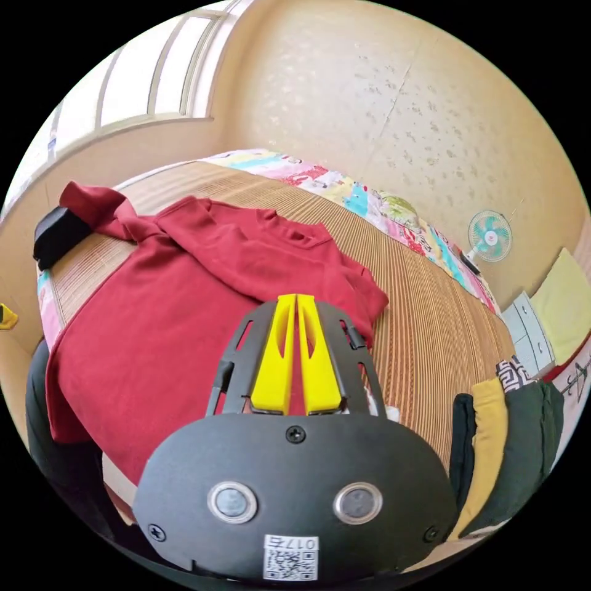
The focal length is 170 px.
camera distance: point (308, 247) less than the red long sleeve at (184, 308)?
No
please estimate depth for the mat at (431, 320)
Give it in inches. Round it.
17 inches
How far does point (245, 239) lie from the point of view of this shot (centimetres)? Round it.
36 centimetres
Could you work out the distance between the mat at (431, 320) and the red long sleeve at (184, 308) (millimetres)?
632 millimetres
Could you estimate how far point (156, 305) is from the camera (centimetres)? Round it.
24 centimetres
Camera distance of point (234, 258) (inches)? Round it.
13 inches
